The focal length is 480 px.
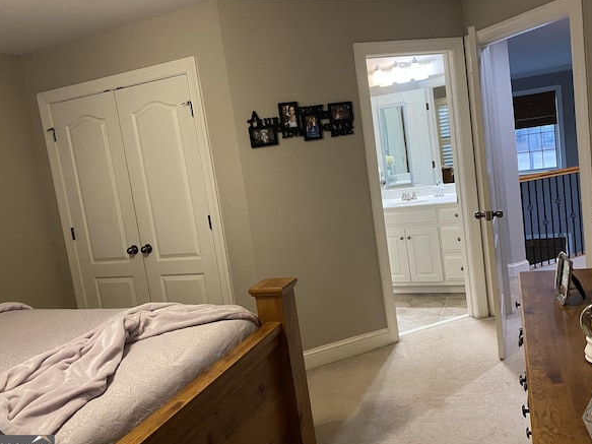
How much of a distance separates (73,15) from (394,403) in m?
2.86

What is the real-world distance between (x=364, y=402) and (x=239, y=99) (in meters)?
1.91

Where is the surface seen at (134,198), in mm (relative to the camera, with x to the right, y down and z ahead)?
(-1101, -160, 3324)

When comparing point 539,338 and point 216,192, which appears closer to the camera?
point 539,338

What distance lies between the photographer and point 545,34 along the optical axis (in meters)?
4.80

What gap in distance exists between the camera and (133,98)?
10.4 feet

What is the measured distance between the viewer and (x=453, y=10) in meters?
3.30

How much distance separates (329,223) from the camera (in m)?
3.16

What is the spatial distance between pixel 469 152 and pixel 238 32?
1781 millimetres

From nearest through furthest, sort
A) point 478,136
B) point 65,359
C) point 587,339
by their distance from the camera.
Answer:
point 587,339
point 65,359
point 478,136

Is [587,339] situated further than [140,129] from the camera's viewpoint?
No

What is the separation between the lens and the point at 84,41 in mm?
3233

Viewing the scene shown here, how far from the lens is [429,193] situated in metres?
4.75

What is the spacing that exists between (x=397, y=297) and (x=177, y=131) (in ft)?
8.53

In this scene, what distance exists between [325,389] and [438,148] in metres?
2.72

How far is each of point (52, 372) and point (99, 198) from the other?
7.26 ft

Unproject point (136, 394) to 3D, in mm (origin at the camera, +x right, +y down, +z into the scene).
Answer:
(-435, 471, 1338)

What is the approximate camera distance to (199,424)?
1.42 m

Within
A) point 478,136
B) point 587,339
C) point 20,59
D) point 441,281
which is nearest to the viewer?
point 587,339

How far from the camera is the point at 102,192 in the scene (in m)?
3.42

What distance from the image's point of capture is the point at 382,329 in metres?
3.38

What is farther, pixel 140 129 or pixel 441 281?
pixel 441 281

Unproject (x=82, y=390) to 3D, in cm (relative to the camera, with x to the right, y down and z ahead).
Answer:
(-56, 45, 130)
